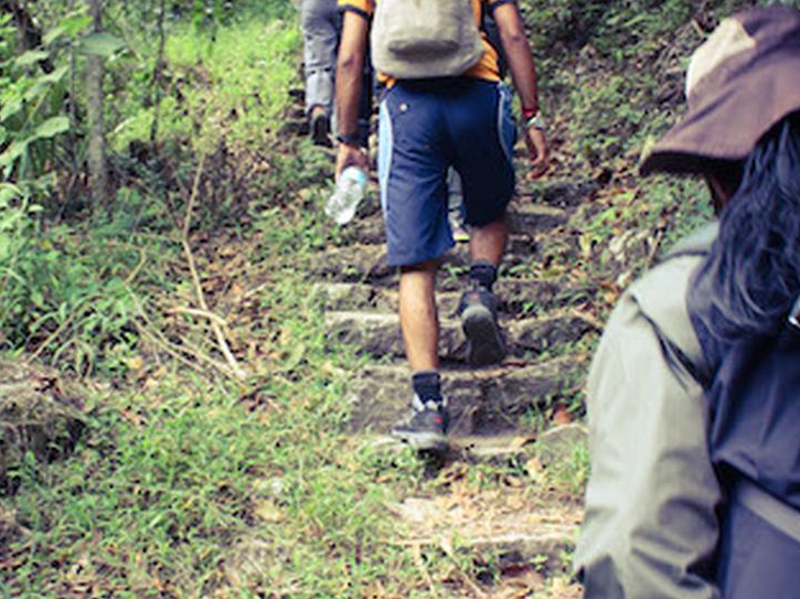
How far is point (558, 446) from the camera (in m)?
4.652
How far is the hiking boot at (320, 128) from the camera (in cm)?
786.7
